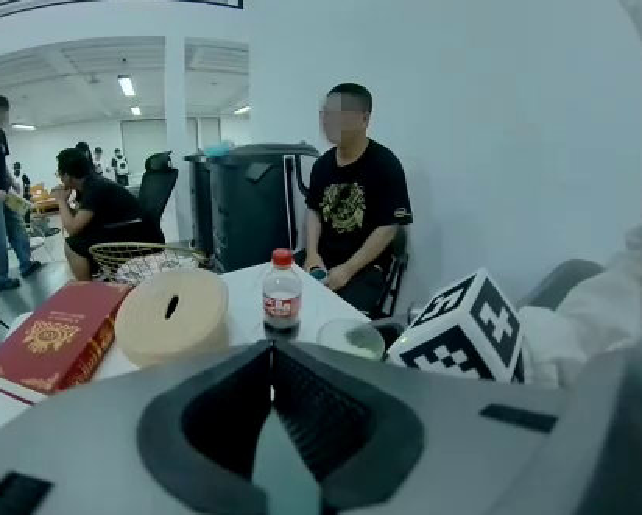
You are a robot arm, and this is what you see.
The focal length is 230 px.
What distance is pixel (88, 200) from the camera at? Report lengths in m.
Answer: ~0.917 meters
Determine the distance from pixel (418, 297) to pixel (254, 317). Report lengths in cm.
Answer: ~109.1 centimeters
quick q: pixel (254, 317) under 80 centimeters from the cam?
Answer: yep
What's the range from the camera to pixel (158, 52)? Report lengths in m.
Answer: ~1.935 meters
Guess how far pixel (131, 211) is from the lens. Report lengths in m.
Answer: ~1.183 meters
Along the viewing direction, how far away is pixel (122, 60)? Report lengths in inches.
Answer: ~70.8 inches
